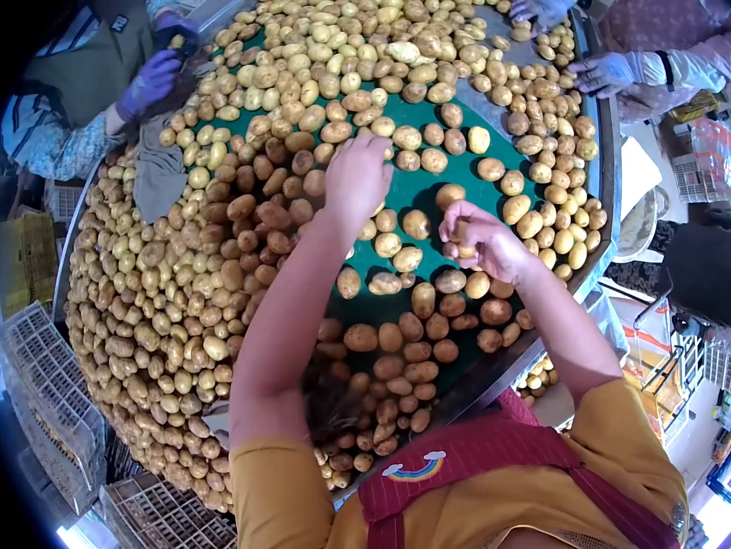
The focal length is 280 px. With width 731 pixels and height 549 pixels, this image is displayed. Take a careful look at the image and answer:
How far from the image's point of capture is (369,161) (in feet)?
1.04

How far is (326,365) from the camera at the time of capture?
0.43 meters

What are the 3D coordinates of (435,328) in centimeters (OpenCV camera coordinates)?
(11.1, 8.5, 43.1)

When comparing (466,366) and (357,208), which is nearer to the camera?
(357,208)

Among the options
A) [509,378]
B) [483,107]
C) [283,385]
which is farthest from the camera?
[483,107]

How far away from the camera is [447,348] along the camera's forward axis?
43.6 centimetres

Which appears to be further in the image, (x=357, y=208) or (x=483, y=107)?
(x=483, y=107)

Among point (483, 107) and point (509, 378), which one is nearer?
point (509, 378)

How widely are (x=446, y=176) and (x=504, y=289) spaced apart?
0.21 m

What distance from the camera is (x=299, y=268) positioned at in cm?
29.8

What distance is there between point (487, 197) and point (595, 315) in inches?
18.58

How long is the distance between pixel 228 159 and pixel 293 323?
0.34m

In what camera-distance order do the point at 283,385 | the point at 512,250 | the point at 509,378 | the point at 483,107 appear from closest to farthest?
the point at 283,385 → the point at 512,250 → the point at 509,378 → the point at 483,107

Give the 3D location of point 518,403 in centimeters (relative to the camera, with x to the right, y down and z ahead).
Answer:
(30.2, 26.4, 46.3)

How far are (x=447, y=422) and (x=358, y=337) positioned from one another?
20.5 cm

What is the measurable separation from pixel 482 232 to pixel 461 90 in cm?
33.1

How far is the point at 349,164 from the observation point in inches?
12.64

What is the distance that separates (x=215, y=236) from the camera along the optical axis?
0.43 meters

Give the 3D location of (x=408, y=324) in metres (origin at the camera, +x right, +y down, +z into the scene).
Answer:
(0.067, 0.078, 0.426)

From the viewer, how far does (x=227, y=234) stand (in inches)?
17.10

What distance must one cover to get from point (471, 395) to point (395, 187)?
1.291 ft

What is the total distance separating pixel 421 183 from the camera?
442 mm

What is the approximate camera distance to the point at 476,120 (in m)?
0.43
